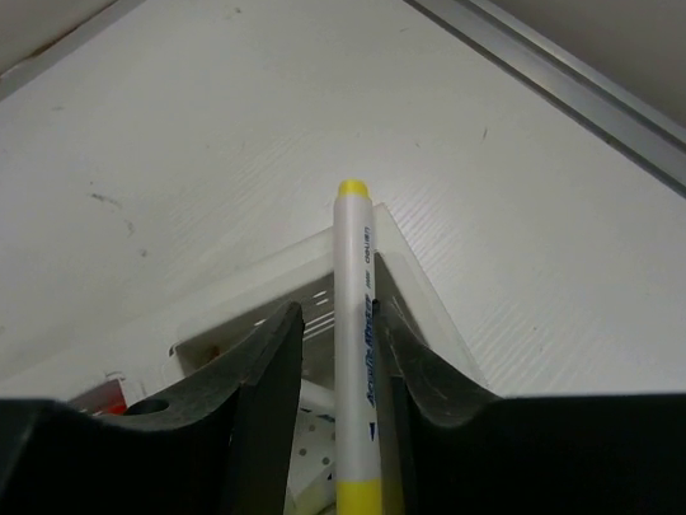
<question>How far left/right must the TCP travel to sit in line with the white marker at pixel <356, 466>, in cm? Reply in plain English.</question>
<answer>About 0.5 cm to the right.</answer>
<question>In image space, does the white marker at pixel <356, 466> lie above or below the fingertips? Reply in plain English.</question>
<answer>In the image, the white marker at pixel <356, 466> is below the fingertips.</answer>
